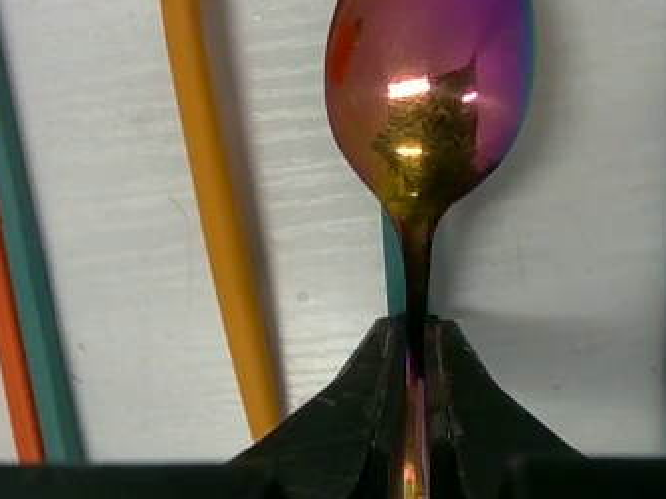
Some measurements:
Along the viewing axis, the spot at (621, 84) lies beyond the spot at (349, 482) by 5.5 cm.
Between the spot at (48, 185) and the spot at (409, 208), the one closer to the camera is the spot at (409, 208).
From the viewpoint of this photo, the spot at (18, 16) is 15.8 cm away.
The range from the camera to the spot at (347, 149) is 12.9 cm.
